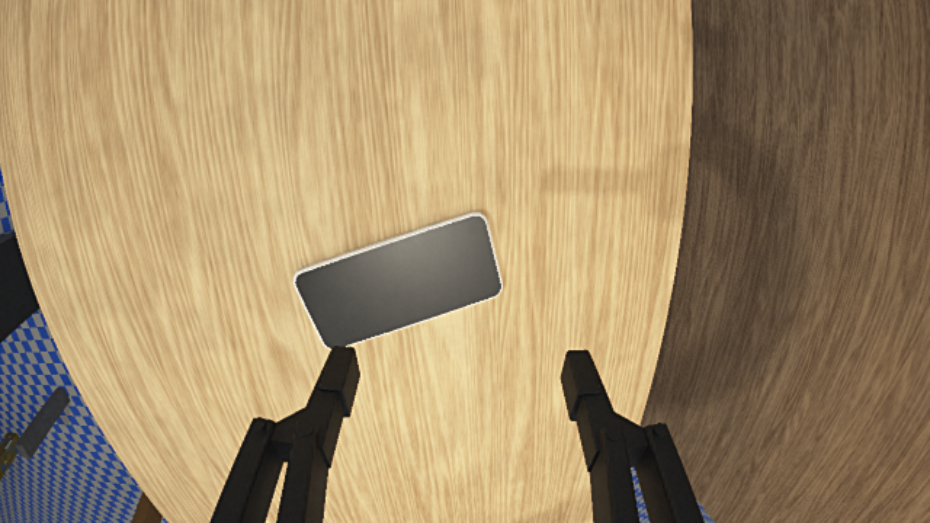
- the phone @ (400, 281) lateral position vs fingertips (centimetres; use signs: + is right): -5
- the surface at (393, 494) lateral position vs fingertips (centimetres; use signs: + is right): -8
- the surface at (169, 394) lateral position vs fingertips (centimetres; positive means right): -28
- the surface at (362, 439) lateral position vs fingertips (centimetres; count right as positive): -10
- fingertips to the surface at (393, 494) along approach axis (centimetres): 12
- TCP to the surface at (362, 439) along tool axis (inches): 5
